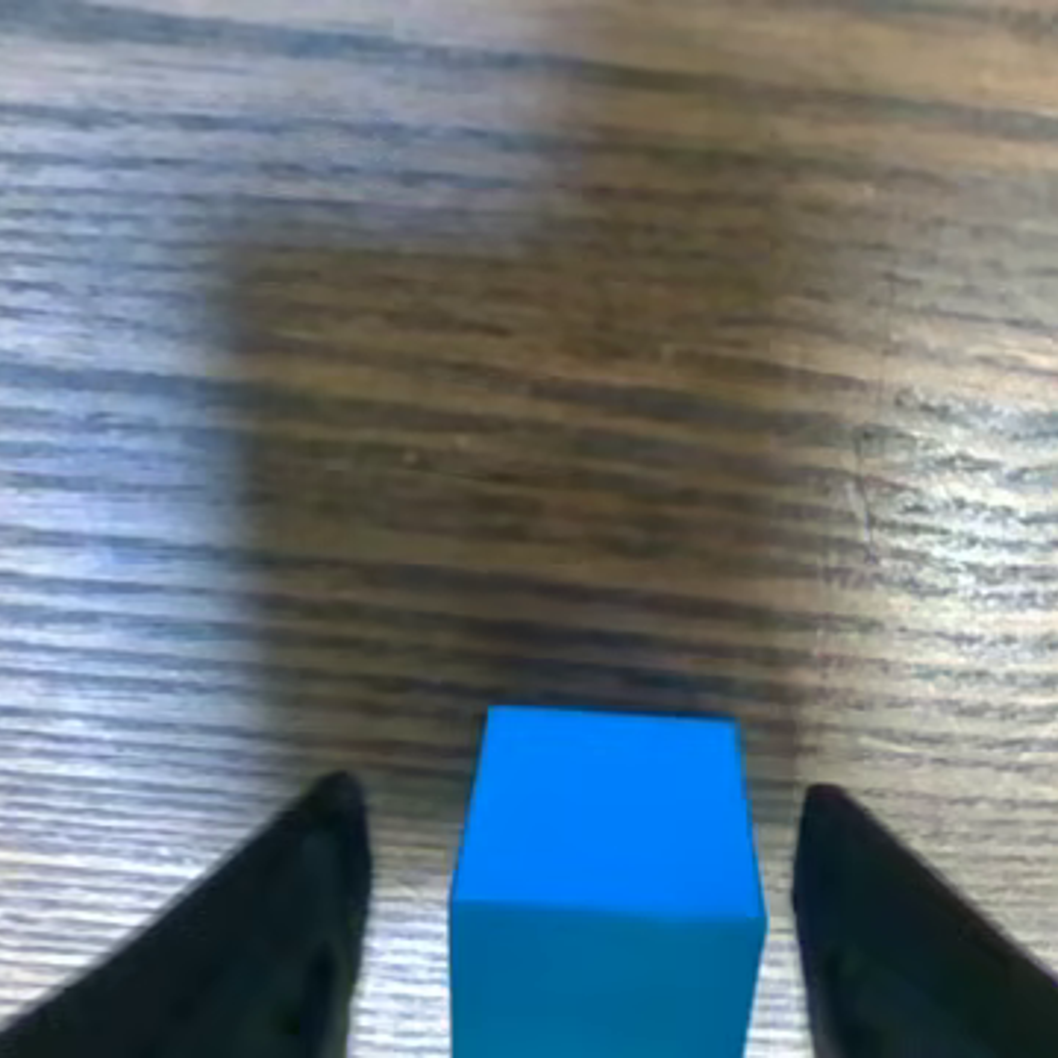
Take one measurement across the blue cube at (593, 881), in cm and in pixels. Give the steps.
Real span ≈ 2.5 cm
Edge pixels: (454, 881), (756, 881)
Span in pixels = 756 - 454 = 302 px
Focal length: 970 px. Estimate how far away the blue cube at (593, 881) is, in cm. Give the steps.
Distance = focal length · real span / span in pixels = 970 · 2.5 / 302 = 8.0 cm
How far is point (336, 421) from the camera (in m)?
0.087
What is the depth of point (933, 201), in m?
0.078
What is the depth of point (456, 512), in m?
0.091
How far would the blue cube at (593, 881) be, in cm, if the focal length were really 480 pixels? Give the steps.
Distance = focal length · real span / span in pixels = 480 · 2.5 / 302 = 4.0 cm
